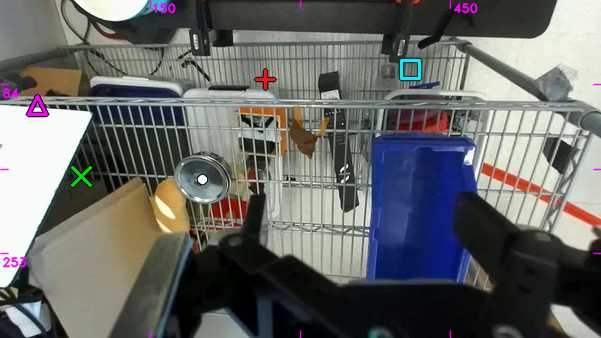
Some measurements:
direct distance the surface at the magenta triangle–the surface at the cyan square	96.9 cm.
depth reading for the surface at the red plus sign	120.1 cm.
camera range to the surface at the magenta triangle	63.9 cm.
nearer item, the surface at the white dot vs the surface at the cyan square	The surface at the white dot.
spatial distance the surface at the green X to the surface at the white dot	27.5 cm.
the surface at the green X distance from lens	68.6 cm.
